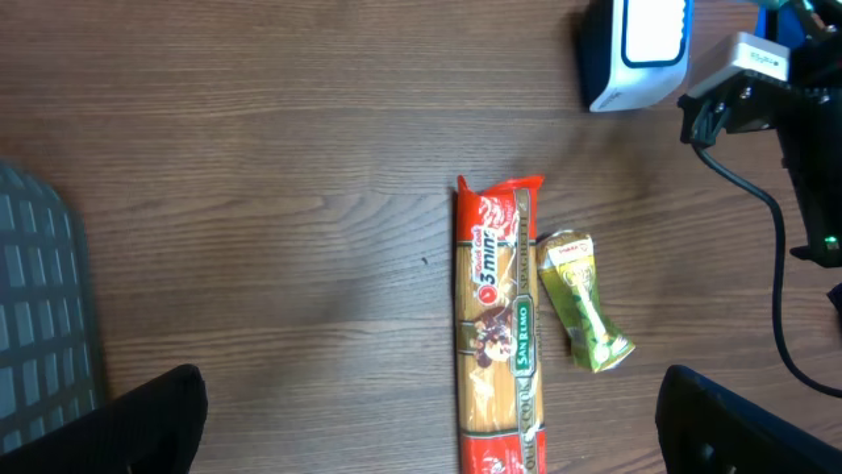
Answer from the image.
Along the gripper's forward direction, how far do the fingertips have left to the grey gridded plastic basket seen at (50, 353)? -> 5.9 in
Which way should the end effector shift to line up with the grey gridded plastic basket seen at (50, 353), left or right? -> Left
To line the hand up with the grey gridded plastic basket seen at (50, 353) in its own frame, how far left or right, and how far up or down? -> 9.9 in to the left, then 4.8 in down
